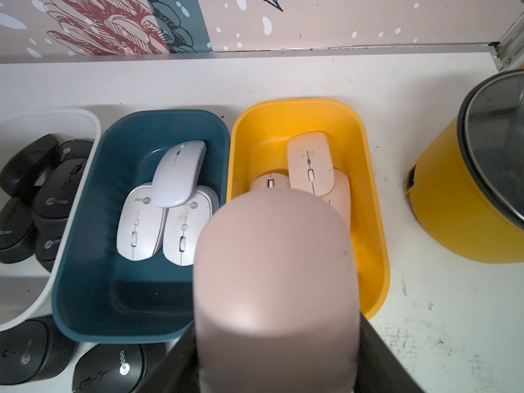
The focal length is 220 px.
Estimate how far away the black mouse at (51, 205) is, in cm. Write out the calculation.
Physical size: about 8.7 cm
Edges: (43, 230), (67, 160)
Size in pixels = sqrt((67 - 43)^2 + (230 - 160)^2) = 74 px
Distance from the camera = focal length * physical size / size in pixels = 220 * 8.7 / 74 = 25.9 cm
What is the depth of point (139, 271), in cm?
28.0
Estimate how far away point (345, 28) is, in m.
0.41
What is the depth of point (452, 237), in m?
0.25
